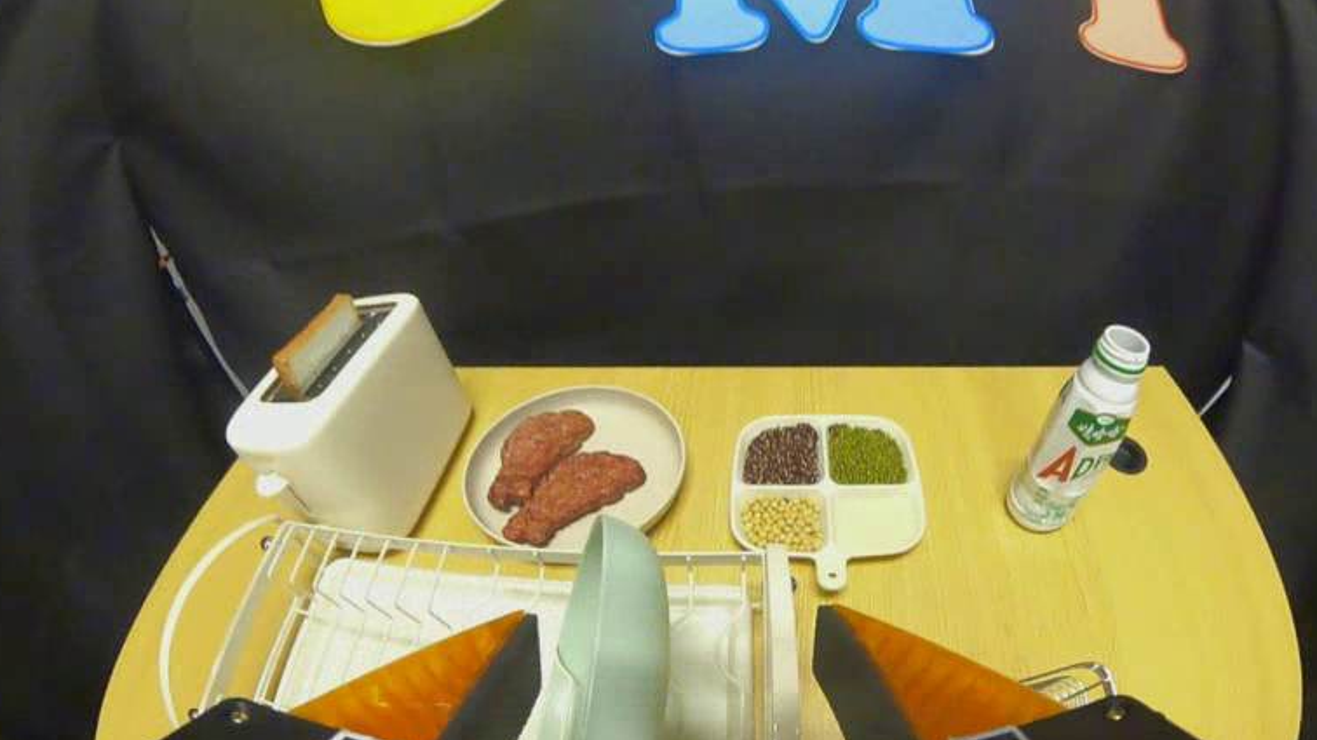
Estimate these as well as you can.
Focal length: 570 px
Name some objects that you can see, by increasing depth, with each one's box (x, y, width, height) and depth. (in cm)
- white green bottle: [1005, 324, 145, 209]; 31.0 cm
- bread slice: [272, 293, 89, 106]; 39.4 cm
- white toaster: [225, 294, 247, 241]; 39.4 cm
- white divided tray: [730, 414, 195, 178]; 41.9 cm
- white round plate: [462, 385, 224, 167]; 54.0 cm

